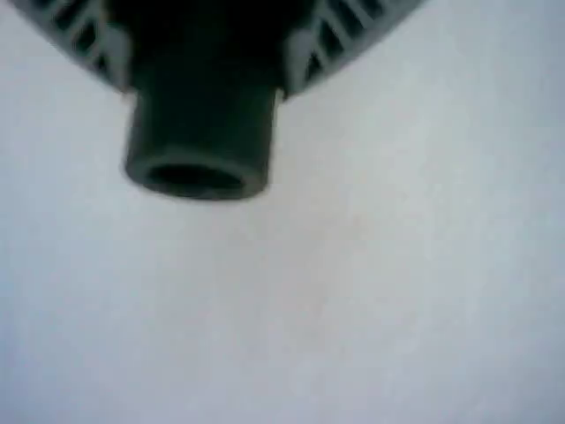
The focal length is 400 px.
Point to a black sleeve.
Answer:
(199, 133)

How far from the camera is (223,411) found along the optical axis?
22.2 centimetres
